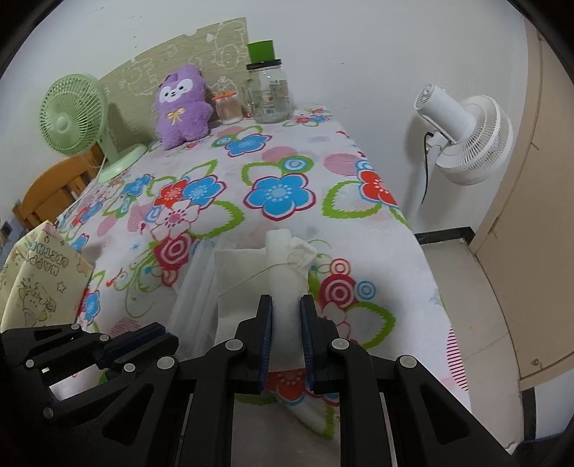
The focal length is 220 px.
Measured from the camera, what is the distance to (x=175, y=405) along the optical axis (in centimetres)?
5.4

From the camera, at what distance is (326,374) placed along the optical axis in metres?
0.068

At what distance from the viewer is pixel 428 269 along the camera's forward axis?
16.1 centimetres

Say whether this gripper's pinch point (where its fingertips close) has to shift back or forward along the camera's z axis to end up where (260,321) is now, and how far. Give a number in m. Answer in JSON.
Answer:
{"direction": "back", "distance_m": 0.034}

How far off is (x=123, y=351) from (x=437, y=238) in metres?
1.309

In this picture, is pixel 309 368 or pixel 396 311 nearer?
pixel 309 368

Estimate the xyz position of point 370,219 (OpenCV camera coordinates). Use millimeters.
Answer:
(84, -26, 204)

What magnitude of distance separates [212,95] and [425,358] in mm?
662

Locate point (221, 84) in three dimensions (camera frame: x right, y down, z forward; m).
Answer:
(-0.167, -0.424, 0.451)

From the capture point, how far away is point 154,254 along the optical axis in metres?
0.214

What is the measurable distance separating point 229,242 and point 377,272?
0.137 metres

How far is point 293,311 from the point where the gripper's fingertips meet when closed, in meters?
0.010

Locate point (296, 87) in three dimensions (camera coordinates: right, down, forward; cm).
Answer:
(3.1, -41.8, 47.2)

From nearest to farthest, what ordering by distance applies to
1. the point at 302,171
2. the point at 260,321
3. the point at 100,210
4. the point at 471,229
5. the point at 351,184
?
1. the point at 260,321
2. the point at 351,184
3. the point at 302,171
4. the point at 100,210
5. the point at 471,229

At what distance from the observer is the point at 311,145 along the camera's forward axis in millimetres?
324

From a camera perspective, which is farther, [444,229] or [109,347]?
[444,229]

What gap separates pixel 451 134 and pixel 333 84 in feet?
1.105

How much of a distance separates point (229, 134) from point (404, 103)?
1.707 feet

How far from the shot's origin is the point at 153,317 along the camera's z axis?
0.165 metres

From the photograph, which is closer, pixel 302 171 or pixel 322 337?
pixel 322 337

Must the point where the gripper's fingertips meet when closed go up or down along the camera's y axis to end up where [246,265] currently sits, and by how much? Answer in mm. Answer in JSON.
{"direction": "up", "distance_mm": 24}

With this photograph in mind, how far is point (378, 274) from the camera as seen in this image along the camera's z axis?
0.165 metres

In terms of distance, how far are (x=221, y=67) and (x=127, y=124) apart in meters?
0.341

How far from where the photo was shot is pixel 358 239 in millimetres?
191

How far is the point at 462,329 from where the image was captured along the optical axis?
72.1cm

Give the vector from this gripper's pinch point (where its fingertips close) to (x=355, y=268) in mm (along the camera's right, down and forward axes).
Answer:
(56, -19, 43)

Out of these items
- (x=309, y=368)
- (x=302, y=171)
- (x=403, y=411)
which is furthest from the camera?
(x=302, y=171)
